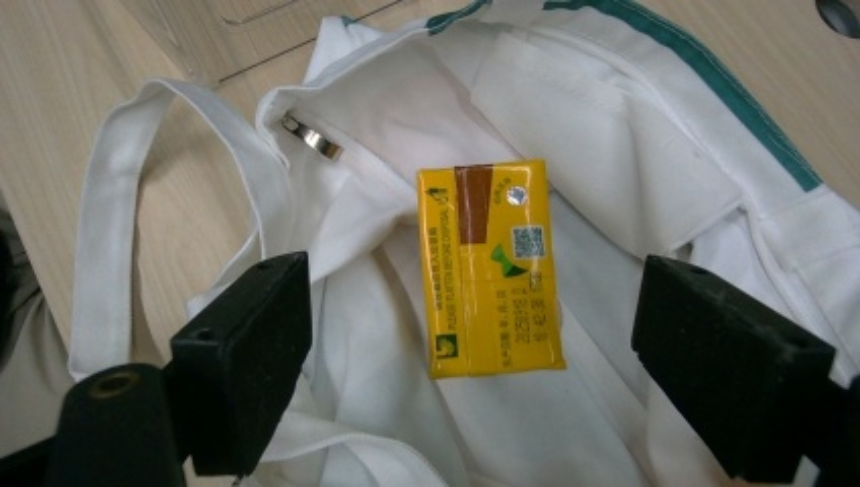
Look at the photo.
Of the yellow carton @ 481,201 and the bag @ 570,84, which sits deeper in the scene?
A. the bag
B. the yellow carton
A
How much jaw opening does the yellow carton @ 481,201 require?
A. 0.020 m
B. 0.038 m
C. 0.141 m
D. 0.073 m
B
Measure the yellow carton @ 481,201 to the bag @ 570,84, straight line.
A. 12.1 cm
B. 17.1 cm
A
